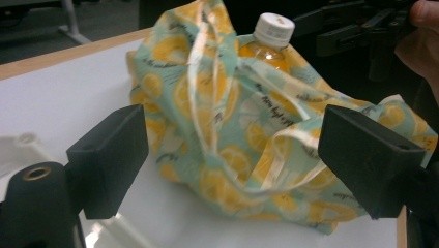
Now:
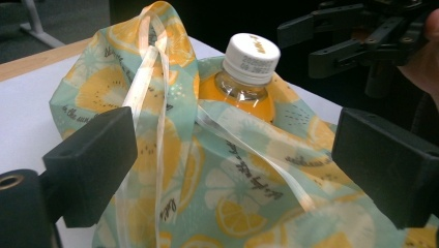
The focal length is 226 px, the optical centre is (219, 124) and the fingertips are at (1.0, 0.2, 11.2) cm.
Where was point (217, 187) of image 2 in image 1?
[248, 113]
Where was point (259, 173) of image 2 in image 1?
[277, 104]
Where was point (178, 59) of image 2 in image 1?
[223, 30]
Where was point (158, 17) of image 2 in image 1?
[207, 3]
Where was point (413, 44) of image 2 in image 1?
[399, 27]
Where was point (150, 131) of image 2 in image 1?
[207, 69]
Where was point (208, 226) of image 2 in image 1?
[240, 141]
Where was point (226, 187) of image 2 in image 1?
[253, 114]
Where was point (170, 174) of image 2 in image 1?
[219, 99]
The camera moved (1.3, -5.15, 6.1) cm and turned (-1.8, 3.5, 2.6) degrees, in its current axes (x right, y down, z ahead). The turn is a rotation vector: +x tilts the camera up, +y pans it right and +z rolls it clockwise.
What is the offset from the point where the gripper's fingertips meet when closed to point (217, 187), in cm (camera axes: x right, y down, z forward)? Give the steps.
Match in image 1: (248, 113)
Lens distortion: small
Corrected for the turn = (248, 113) rotated by (1.8, -3.5, -2.6) degrees = (233, 105)
Parallax in y = 105 - 187 = -82 px
Pixels from centre = 105 - 124 = -19 px
Depth = (focal length * move down - pixels from centre * move ahead) / parallax = (226 * (-5.15) - (-19) * 6.1) / (-82) = (-1163.9 - (-115.9)) / (-82) = -1048 / (-82) = 12.8 cm
Right of the camera = (x - centre x) * depth / focal length = (217 - 219) * 12.8 / 226 = -0.1 cm
Down from the camera = (y - centre y) * depth / focal length = (187 - 124) * 12.8 / 226 = 3.6 cm
Offset = (right, down, depth) - fingertips = (-0.1, 3.6, 12.8) - (1.0, 0.2, 11.2) = (-1.1, 3.4, 1.6) cm
Between the fingers? no
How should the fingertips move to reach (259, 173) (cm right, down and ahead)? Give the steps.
Match in image 1: (277, 104)
Lens distortion: small
Corrected for the turn = (277, 104) rotated by (1.8, -3.5, -2.6) degrees = (262, 95)
Parallax in y = 95 - 173 = -78 px
Pixels from centre = 95 - 124 = -29 px
Depth = (focal length * move down - pixels from centre * move ahead) / parallax = (226 * (-5.15) - (-29) * 6.1) / (-78) = (-1163.9 - (-176.9)) / (-78) = -987 / (-78) = 12.7 cm
Right of the camera = (x - centre x) * depth / focal length = (259 - 219) * 12.7 / 226 = 2.2 cm
Down from the camera = (y - centre y) * depth / focal length = (173 - 124) * 12.7 / 226 = 2.8 cm
Offset = (right, down, depth) - fingertips = (2.2, 2.8, 12.7) - (1.0, 0.2, 11.2) = (1.2, 2.6, 1.5) cm
Between the fingers? no
